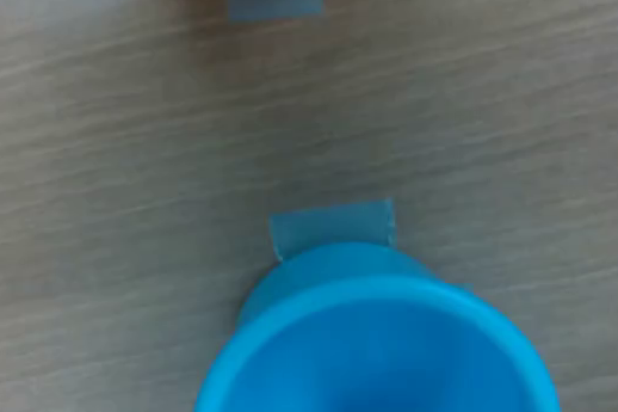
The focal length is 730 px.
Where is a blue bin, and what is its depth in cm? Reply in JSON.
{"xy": [353, 340], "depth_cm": 26.1}
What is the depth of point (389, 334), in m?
0.26
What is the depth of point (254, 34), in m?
0.24
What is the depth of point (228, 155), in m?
0.25
